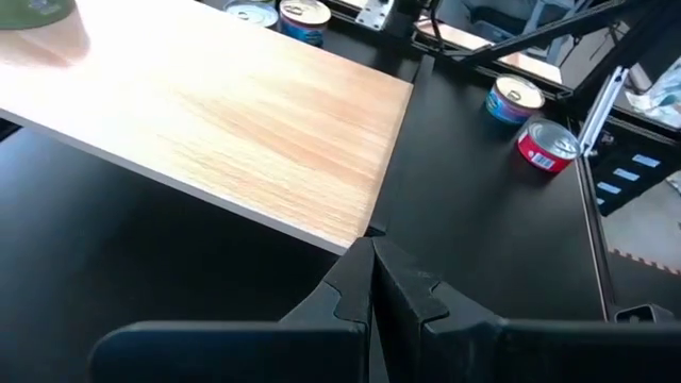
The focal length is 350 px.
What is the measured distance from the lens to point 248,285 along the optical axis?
1.109 ft

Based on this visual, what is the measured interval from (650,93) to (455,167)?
302.3 centimetres

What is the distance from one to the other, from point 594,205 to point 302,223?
0.50 metres

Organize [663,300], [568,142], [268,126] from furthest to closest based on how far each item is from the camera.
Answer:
[663,300] > [568,142] > [268,126]

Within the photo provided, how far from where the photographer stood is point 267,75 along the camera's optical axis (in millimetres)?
296

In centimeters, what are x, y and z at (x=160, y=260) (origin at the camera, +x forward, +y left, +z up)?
(33.4, 17.8, -6.4)

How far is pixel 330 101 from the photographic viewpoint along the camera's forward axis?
0.960 feet

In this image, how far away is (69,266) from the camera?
313 mm

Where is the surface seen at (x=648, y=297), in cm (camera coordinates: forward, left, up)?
(149.0, -133.6, -45.0)

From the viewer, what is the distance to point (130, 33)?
290 millimetres

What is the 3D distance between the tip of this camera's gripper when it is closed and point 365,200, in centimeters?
13.0

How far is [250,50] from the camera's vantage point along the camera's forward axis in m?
0.31

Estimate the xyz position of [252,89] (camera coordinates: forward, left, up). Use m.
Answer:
(0.280, 0.073, 0.085)

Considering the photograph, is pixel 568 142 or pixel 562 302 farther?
pixel 568 142

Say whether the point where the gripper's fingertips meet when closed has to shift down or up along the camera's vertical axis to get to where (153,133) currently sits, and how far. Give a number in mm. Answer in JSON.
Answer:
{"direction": "up", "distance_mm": 61}

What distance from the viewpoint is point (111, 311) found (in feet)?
0.98

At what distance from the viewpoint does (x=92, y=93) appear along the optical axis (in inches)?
9.51

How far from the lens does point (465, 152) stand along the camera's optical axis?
20.63 inches

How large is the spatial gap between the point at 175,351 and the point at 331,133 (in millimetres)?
245

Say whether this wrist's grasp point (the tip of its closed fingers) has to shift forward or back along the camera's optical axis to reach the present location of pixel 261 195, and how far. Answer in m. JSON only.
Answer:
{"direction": "forward", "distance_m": 0.115}

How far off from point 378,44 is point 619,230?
1774 millimetres

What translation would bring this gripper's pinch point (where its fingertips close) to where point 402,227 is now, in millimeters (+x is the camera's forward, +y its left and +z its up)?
(309, -62, -21)

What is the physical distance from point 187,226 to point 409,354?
1.123 feet

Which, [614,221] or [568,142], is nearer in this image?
[568,142]

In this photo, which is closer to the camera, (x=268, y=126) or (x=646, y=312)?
(x=268, y=126)

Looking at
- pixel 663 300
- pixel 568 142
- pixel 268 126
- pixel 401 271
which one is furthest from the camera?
pixel 663 300

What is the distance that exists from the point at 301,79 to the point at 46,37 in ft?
0.65
